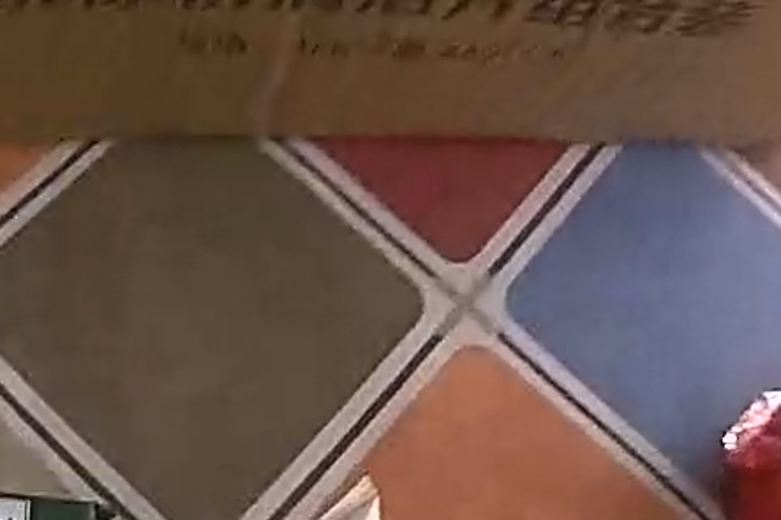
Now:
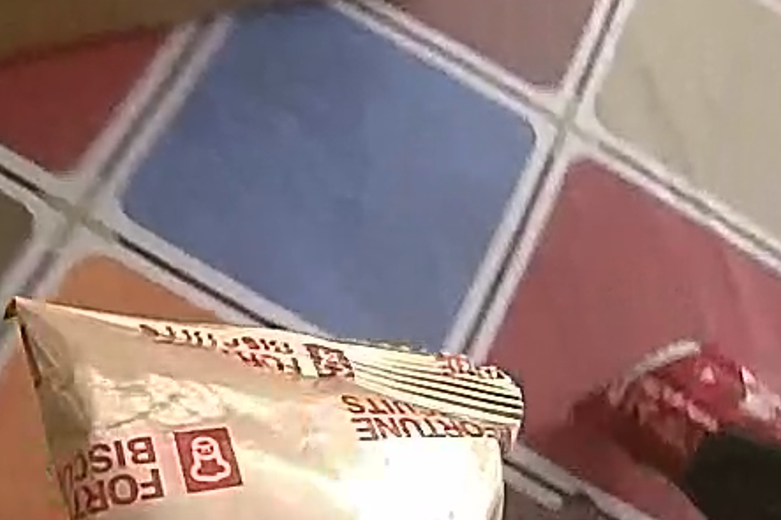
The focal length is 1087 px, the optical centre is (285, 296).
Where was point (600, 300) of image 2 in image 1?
out of view
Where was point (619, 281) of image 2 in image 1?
out of view
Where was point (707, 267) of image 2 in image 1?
out of view
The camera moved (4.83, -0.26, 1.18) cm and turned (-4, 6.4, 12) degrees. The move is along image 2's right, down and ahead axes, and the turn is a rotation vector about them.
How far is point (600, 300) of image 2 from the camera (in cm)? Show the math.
Match in image 1: out of view, so can't triangulate
Depth ≈ 21.2 cm
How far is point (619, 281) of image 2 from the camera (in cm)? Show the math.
Match in image 1: out of view, so can't triangulate
Depth ≈ 21.5 cm
